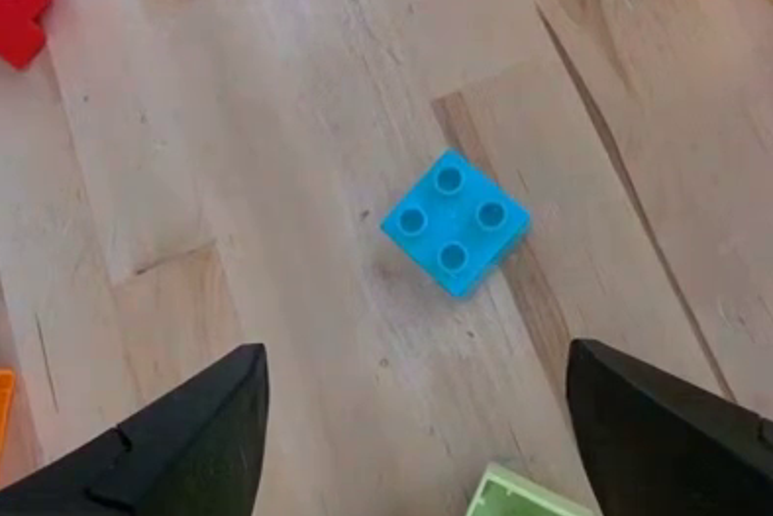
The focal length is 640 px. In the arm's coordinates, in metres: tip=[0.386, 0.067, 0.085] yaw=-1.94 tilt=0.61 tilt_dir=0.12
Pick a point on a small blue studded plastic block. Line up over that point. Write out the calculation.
Small blue studded plastic block: pixel (454, 220)
Going straight down, the gripper lands at: (497, 379)
Offset right in the picture ≈ -0.009 m
Offset up in the picture ≈ 0.045 m
Picture right, in the arm's axes = (cos(yaw), sin(yaw)) = (cos(-1.94), sin(-1.94)) = (-0.361, -0.933)
Picture up, in the arm's axes = (-sin(yaw), cos(yaw)) = (0.933, -0.361)
Move = offset right · picture right + offset up · picture up = -0.009 · (-0.361, -0.933) + 0.045 · (0.933, -0.361) = (0.045, -0.008) m
Goal = tip + move = (0.386, 0.067) + (0.045, -0.008) = (0.431, 0.059) m
Length of the move = √(0.045² + (-0.008)²) = 0.046 m
Lined up to begin with (within 0.02 m)? 0.046 ≥ 0.02, so no
